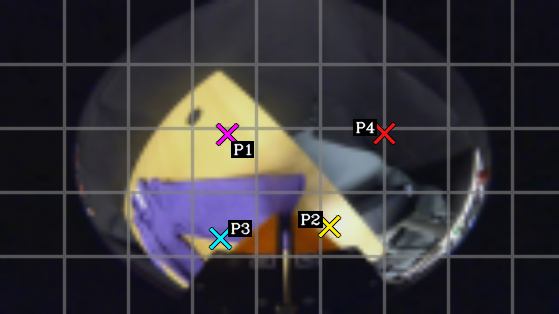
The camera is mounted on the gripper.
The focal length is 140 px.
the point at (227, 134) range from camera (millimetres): 269
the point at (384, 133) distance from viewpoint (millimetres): 613
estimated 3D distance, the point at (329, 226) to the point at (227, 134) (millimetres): 271
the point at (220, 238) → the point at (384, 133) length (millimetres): 880
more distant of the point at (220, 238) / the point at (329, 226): point at (220, 238)
